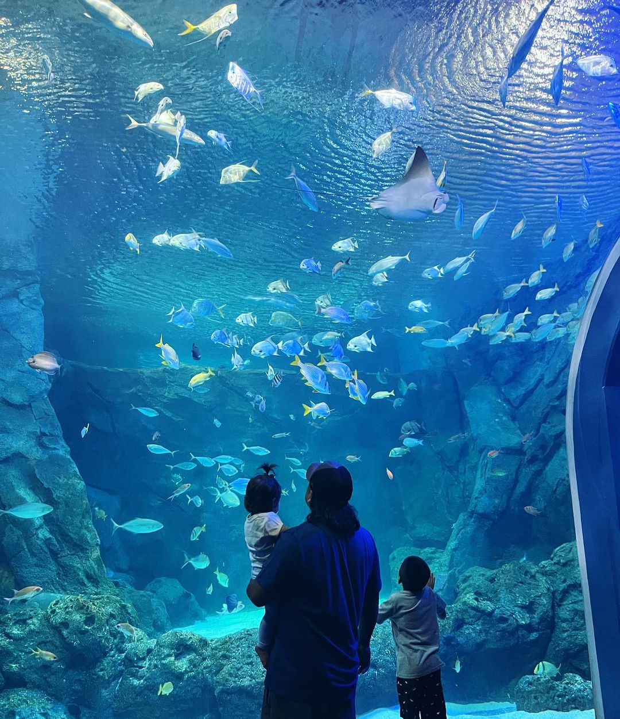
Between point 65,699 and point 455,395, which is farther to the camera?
point 455,395

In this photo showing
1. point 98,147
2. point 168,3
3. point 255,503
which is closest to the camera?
point 255,503

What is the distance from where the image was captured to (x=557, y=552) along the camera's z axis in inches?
268

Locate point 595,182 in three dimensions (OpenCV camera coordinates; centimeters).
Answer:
(538, -334, 810)

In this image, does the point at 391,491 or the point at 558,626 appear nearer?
the point at 558,626

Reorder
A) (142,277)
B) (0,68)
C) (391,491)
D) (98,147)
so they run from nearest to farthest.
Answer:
(0,68) < (98,147) < (142,277) < (391,491)

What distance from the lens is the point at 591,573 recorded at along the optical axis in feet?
11.6

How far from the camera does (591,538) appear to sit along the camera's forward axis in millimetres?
3576

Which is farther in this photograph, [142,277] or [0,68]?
[142,277]

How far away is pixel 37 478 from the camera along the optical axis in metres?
7.23

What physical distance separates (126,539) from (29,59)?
36.5ft

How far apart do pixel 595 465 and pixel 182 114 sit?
22.5 ft

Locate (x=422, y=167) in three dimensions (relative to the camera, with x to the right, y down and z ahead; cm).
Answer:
(69, -118, 264)

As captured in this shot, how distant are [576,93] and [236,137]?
5.00 m

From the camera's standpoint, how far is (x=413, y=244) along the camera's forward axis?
10.7m

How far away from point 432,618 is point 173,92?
6.85 meters

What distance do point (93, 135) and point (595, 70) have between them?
22.8 ft

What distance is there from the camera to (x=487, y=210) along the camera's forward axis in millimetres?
9070

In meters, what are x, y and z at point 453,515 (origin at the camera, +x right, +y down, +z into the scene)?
(4.36, 4.71, 13.01)

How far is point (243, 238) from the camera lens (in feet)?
33.3

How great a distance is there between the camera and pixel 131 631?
5594mm

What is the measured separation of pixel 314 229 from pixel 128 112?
14.9 ft

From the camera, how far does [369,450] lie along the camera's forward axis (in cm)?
1602
